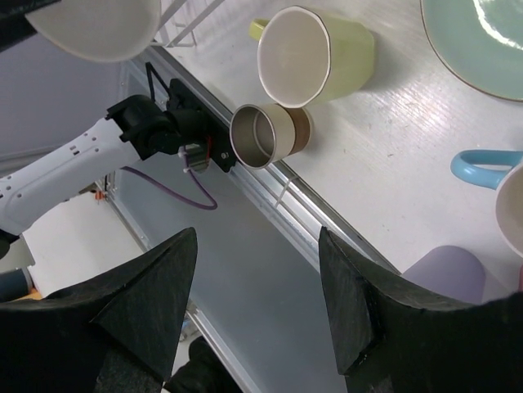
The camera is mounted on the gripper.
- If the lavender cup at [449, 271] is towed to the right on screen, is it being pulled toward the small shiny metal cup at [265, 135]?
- no
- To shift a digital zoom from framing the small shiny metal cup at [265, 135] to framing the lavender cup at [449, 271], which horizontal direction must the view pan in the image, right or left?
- right
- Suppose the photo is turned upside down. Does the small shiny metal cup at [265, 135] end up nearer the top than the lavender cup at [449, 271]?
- no
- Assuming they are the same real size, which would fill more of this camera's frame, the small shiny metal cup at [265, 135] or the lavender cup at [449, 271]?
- the lavender cup
